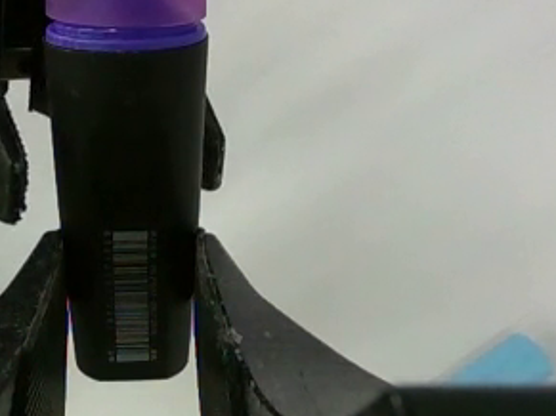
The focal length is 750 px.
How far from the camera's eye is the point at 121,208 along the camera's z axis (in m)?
0.132

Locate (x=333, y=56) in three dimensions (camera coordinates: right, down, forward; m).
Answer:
(0.040, -0.113, 0.563)

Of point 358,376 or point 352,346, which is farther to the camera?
point 352,346

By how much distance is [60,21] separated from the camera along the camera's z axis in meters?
0.116

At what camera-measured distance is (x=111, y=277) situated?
139 millimetres

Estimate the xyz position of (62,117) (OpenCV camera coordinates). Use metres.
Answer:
(-0.037, -0.015, 0.123)

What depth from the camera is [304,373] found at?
0.282ft

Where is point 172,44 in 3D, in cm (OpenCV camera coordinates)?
(-1.7, -2.7, 11.9)

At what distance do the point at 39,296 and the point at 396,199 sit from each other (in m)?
0.380

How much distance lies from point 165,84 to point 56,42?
1.9 cm

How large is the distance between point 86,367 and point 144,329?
0.016 m

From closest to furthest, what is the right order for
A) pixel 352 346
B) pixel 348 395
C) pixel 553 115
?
1. pixel 348 395
2. pixel 352 346
3. pixel 553 115

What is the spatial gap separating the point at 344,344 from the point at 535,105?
0.190 m

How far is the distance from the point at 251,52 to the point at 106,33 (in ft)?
1.610

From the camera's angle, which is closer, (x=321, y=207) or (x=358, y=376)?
(x=358, y=376)

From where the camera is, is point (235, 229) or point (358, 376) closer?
point (358, 376)

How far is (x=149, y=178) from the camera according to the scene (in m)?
0.130

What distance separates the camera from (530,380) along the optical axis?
14.69 inches

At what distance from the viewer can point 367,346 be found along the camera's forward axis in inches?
16.57

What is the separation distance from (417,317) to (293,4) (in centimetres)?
30.3

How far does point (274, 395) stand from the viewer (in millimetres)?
78

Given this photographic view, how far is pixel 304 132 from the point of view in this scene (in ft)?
1.730

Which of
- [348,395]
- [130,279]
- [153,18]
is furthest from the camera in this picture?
[130,279]
